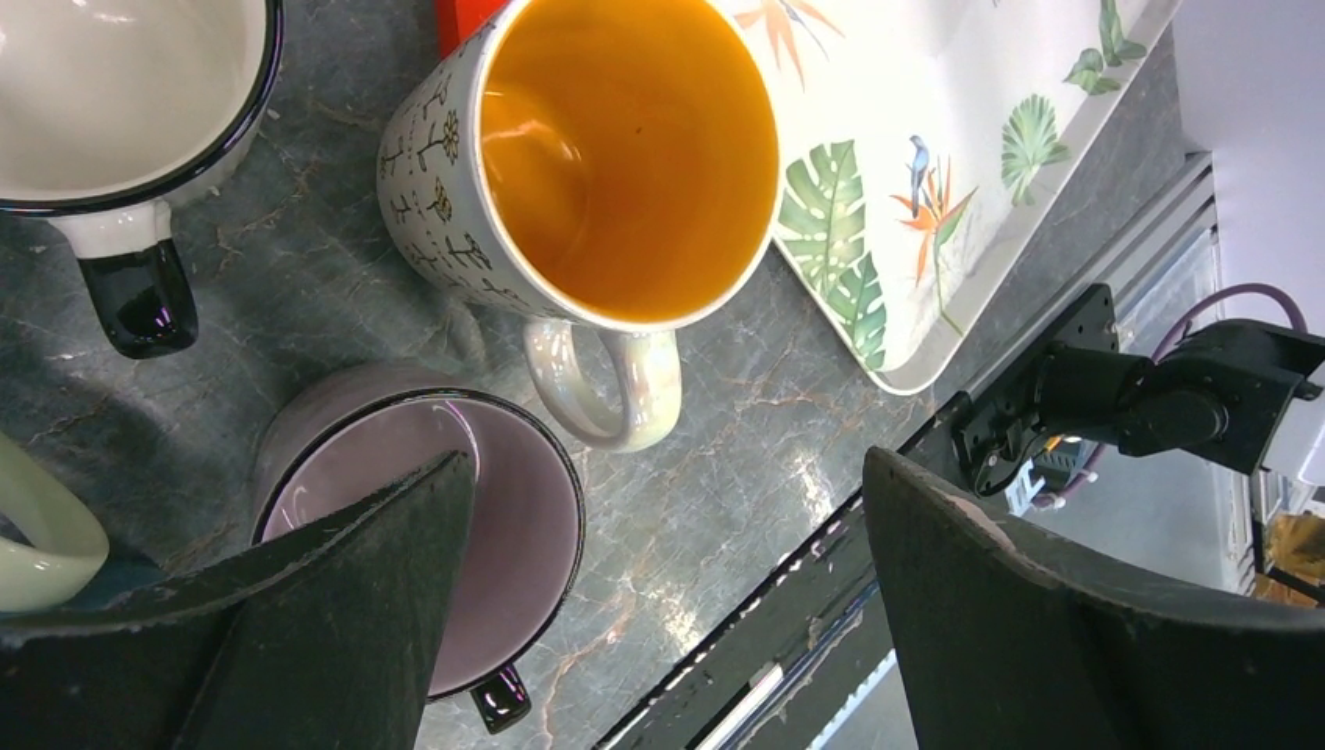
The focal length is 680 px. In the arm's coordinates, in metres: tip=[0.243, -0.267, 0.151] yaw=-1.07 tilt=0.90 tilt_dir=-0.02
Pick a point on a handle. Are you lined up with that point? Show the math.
Handle: pixel (499, 696)
Going straight down, the gripper lands at: (476, 383)
Gap right in the image ≈ -0.019 m (measured parallel to the ground, though from here the point appears right of the landing spot)
Gap up in the image ≈ -0.087 m
Image right, in the arm's axes = (cos(yaw), sin(yaw)) = (cos(-1.07), sin(-1.07)) = (0.480, -0.877)
Image up, in the arm's axes = (-sin(yaw), cos(yaw)) = (0.877, 0.480)
Move = gap right × image right + gap up × image up = -0.019 × (0.480, -0.877) + (-0.087) × (0.877, 0.480) = (-0.085, -0.025) m
New position = tip + move = (0.243, -0.267) + (-0.085, -0.025) = (0.158, -0.292) m
Length of the move = √((-0.085)² + (-0.025)²) = 0.089 m
Lined up (within 0.02 m)? 0.089 ≥ 0.02, so no
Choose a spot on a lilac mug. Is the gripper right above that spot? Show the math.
Lilac mug: pixel (352, 407)
Going straight down, the gripper lands at: (476, 383)
Gap right in the image ≈ -0.055 m
Gap up in the image ≈ 0.008 m (measured parallel to the ground, though from here the point appears below the landing spot)
Image right, in the arm's axes = (cos(yaw), sin(yaw)) = (cos(-1.07), sin(-1.07)) = (0.480, -0.877)
Image up, in the arm's axes = (-sin(yaw), cos(yaw)) = (0.877, 0.480)
Move = gap right × image right + gap up × image up = -0.055 × (0.480, -0.877) + 0.008 × (0.877, 0.480) = (-0.019, 0.052) m
New position = tip + move = (0.243, -0.267) + (-0.019, 0.052) = (0.224, -0.215) m
Length of the move = √((-0.019)² + 0.052²) = 0.055 m
Lined up (within 0.02 m)? 0.055 ≥ 0.02, so no
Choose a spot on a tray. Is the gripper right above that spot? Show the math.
Tray: pixel (946, 97)
Going straight down, the gripper lands at: (476, 383)
Gap right in the image ≈ 0.271 m
Gap up in the image ≈ 0.143 m
Image right, in the arm's axes = (cos(yaw), sin(yaw)) = (cos(-1.07), sin(-1.07)) = (0.480, -0.877)
Image up, in the arm's axes = (-sin(yaw), cos(yaw)) = (0.877, 0.480)
Move = gap right × image right + gap up × image up = 0.271 × (0.480, -0.877) + 0.143 × (0.877, 0.480) = (0.255, -0.169) m
New position = tip + move = (0.243, -0.267) + (0.255, -0.169) = (0.498, -0.436) m
Length of the move = √(0.255² + (-0.169)²) = 0.306 m
Lined up (within 0.02 m)? 0.306 ≥ 0.02, so no
